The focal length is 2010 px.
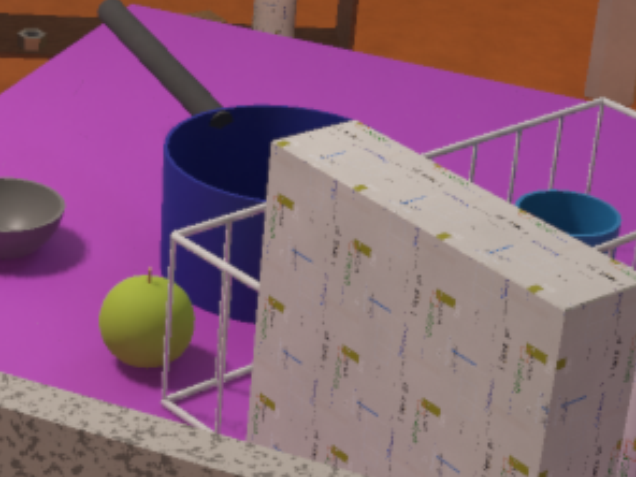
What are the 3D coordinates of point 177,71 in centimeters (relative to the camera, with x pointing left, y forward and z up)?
(10.6, 151.4, 12.5)

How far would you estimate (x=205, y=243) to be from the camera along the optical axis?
54.24 inches

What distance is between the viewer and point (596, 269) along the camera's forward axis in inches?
34.21

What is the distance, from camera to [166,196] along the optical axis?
1407 millimetres

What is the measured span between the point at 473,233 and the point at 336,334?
0.102 meters

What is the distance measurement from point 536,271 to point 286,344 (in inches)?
6.77

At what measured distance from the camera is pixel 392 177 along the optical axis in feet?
3.070

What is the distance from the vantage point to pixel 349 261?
93.7 centimetres

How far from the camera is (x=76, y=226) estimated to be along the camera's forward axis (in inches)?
59.03

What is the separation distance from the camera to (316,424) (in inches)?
38.81

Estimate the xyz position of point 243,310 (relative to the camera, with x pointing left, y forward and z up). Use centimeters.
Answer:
(5.1, 138.7, -5.0)

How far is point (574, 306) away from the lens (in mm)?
837

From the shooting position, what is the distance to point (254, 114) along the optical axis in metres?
1.494

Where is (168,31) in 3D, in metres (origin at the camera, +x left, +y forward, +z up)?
(0.140, 1.879, 0.194)
